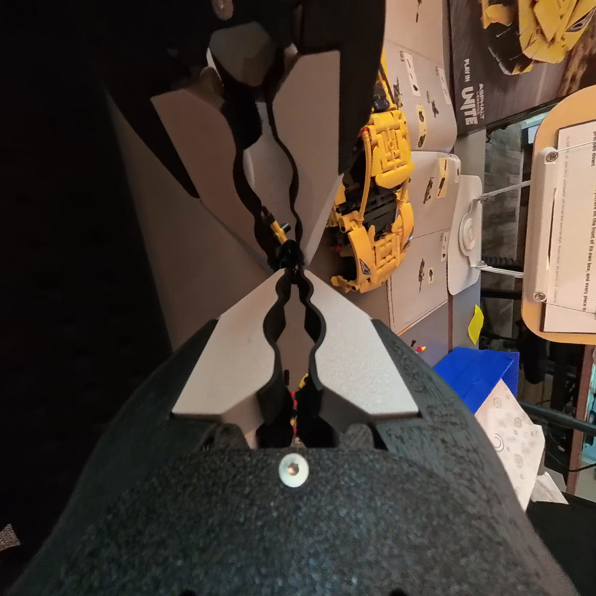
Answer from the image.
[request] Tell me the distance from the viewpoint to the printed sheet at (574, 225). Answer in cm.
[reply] Around 34.3cm.
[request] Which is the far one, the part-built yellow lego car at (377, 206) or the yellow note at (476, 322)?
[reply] The yellow note.
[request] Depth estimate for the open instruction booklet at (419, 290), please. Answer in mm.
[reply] Around 422mm.
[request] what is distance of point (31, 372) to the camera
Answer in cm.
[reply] Around 13.4cm.
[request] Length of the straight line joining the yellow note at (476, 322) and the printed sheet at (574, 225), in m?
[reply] Around 0.313m.
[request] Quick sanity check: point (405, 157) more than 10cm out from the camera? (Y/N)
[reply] Y.
